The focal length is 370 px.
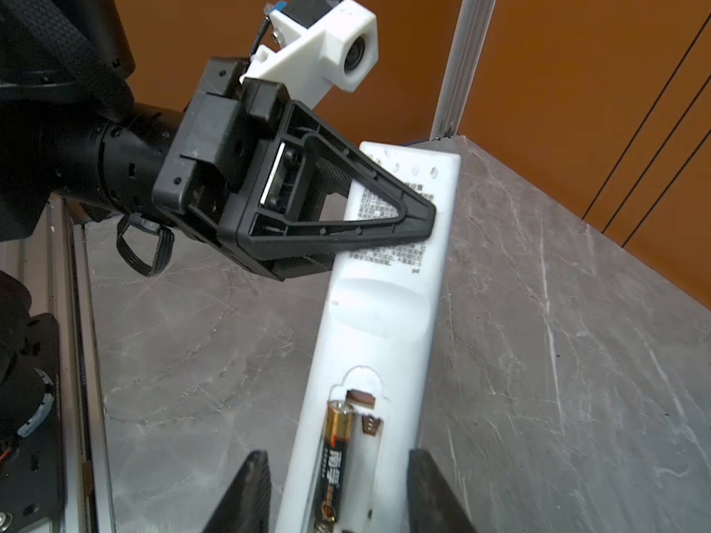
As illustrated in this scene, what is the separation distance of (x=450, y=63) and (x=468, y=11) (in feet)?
0.29

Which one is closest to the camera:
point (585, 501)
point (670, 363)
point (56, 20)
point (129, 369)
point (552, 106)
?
point (56, 20)

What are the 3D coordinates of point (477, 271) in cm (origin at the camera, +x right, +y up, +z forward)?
(16.6, -0.6, 51.4)

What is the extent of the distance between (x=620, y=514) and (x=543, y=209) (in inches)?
16.88

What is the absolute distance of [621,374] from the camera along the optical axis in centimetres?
42.8

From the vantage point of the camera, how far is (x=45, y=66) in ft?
0.46

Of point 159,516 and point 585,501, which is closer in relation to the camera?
point 159,516

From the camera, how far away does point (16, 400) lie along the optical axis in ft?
0.97

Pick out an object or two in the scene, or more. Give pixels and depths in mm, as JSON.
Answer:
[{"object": "remote control", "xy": [379, 308], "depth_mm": 159}]

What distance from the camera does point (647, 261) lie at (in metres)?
0.59

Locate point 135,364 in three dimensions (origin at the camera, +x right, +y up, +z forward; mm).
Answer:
(-223, -92, 372)

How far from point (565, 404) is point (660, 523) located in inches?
4.13

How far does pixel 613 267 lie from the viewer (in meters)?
0.55

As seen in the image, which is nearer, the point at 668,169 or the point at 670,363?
the point at 670,363

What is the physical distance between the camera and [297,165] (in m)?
0.16

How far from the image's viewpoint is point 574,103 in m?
0.61

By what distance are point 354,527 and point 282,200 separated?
0.12m

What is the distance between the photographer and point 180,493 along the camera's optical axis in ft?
0.99
